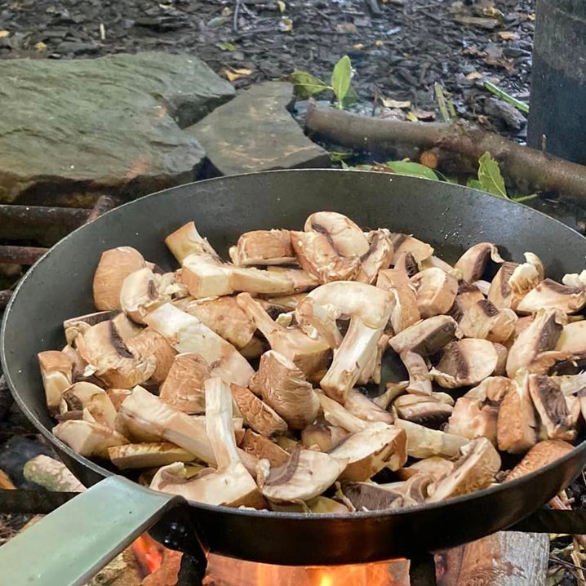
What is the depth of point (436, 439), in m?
0.596
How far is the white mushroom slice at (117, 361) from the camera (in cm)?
63.9
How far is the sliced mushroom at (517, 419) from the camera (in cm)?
59.7
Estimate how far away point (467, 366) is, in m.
0.686
